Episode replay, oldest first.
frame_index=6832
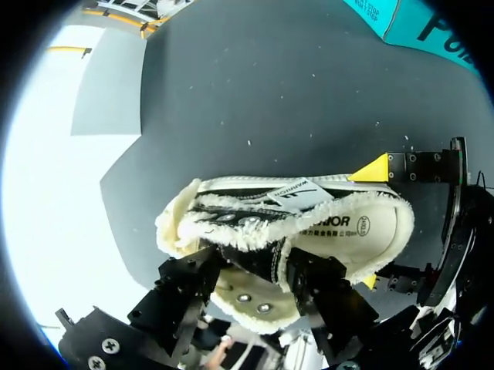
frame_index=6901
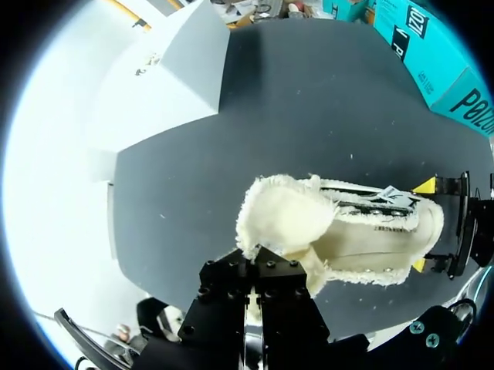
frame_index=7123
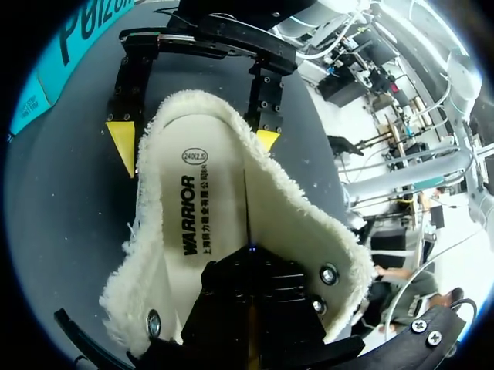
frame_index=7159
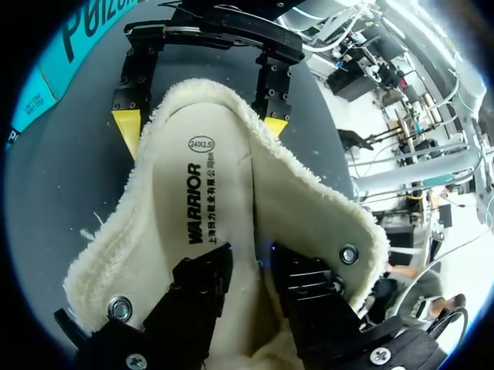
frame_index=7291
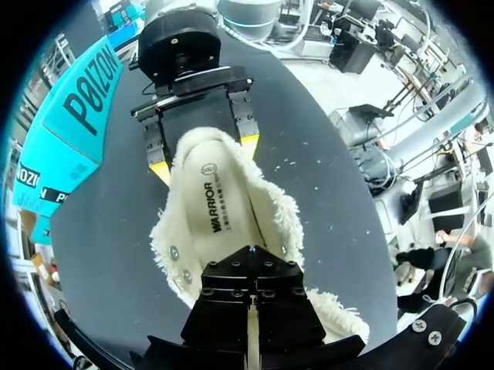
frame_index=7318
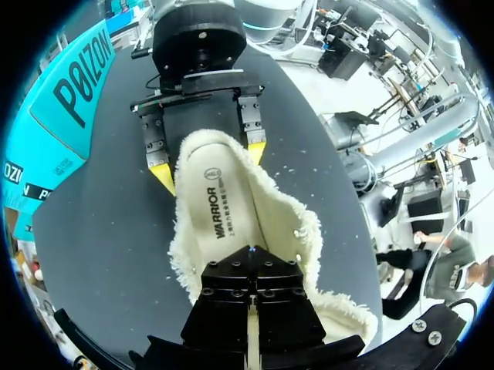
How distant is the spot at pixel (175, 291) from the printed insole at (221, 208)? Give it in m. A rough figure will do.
0.11
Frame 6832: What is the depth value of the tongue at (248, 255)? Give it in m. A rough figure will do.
0.10
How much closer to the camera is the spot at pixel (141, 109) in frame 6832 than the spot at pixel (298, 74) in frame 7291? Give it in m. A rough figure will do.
1.06
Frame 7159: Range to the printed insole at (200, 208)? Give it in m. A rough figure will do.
0.10
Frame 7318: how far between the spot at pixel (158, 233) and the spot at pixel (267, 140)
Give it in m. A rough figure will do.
0.18
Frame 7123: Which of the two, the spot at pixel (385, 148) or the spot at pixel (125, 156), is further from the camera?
spot at pixel (385, 148)
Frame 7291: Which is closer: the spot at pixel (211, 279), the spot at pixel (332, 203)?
spot at pixel (211, 279)
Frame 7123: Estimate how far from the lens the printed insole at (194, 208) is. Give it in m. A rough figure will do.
0.10
